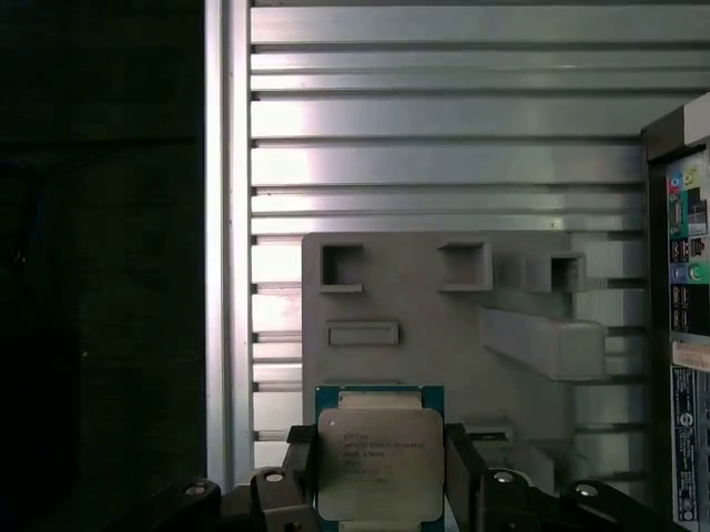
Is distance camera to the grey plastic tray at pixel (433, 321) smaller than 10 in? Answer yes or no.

no

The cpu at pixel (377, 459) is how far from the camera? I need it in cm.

14.9 cm

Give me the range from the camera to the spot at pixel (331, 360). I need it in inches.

13.8 in

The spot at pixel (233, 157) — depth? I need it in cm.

36.3 cm

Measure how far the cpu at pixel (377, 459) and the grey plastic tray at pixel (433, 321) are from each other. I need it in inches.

8.4 in

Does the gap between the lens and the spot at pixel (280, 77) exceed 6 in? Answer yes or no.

yes

